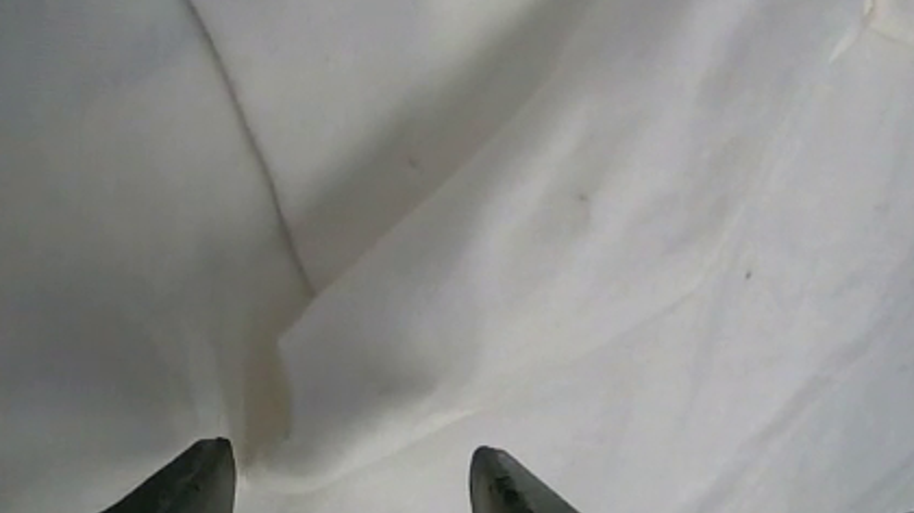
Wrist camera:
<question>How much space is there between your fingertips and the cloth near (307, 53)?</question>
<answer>Approximately 70 mm.</answer>
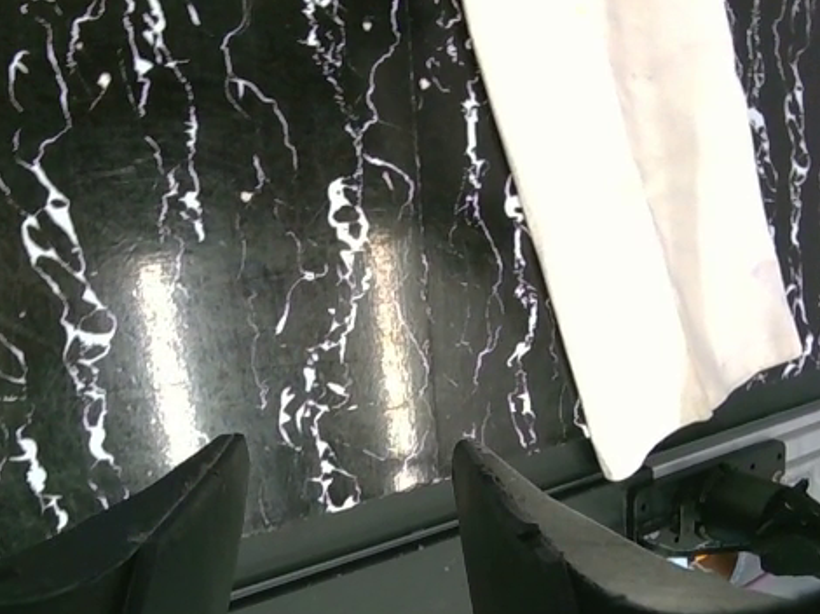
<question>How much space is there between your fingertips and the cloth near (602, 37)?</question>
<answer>Approximately 441 mm.</answer>
